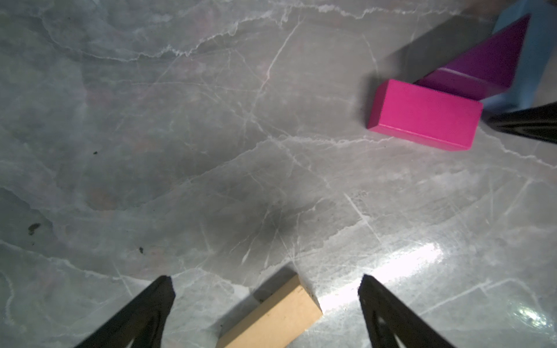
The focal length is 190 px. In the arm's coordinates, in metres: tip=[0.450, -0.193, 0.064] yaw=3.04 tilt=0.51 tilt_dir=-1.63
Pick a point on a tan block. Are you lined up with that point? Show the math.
Tan block: at (289, 312)
Spot straight below the gripper: (273, 251)
Error right in the image ≈ 0.011 m
Error up in the image ≈ -0.034 m
Image right, in the arm's axes = (cos(yaw), sin(yaw)) = (cos(3.04), sin(3.04)) = (-0.995, 0.101)
Image up, in the arm's axes = (-sin(yaw), cos(yaw)) = (-0.101, -0.995)
Move = error right × image right + error up × image up = 0.011 × (-0.995, 0.101) + (-0.034) × (-0.101, -0.995) = (-0.008, 0.035) m
New position = tip + move = (0.450, -0.193) + (-0.008, 0.035) = (0.442, -0.158) m
Length of the move = √((-0.008)² + 0.035²) = 0.036 m
Lined up (within 0.02 m)? 0.036 ≥ 0.02, so no
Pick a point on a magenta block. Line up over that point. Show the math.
Magenta block: at (426, 116)
Spot straight below the gripper: (273, 251)
Error right in the image ≈ 0.099 m
Error up in the image ≈ 0.085 m
Image right, in the arm's axes = (cos(yaw), sin(yaw)) = (cos(3.04), sin(3.04)) = (-0.995, 0.101)
Image up, in the arm's axes = (-sin(yaw), cos(yaw)) = (-0.101, -0.995)
Move = error right × image right + error up × image up = 0.099 × (-0.995, 0.101) + 0.085 × (-0.101, -0.995) = (-0.107, -0.075) m
New position = tip + move = (0.450, -0.193) + (-0.107, -0.075) = (0.343, -0.268) m
Length of the move = √((-0.107)² + (-0.075)²) = 0.131 m
Lined up before moving (within 0.02 m)? 0.131 ≥ 0.02, so no
